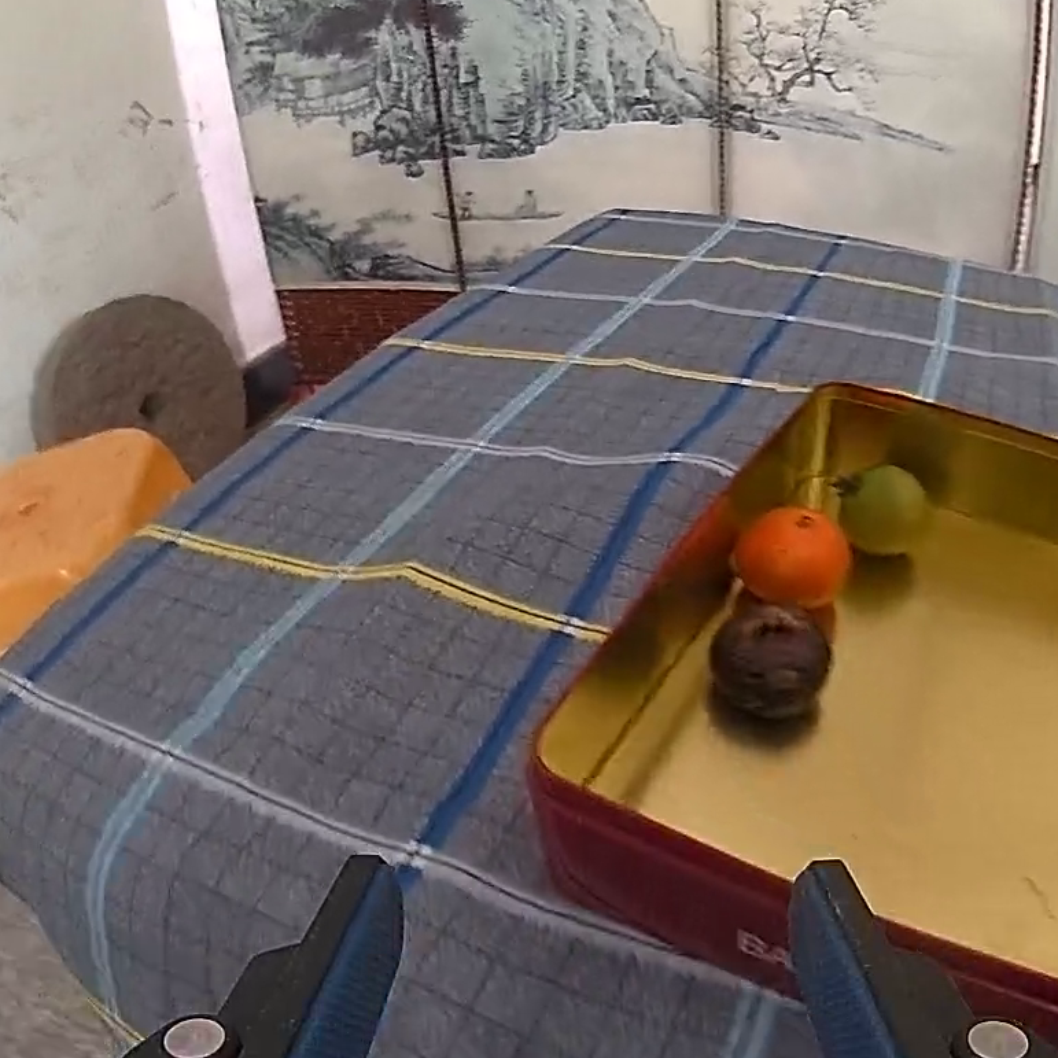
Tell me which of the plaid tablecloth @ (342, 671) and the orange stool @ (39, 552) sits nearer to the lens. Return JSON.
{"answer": "plaid tablecloth"}
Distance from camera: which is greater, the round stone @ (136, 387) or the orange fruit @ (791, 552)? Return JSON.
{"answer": "round stone"}
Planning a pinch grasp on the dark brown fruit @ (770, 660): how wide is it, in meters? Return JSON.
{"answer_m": 0.038}
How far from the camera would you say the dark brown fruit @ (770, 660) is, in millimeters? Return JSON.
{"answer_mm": 257}
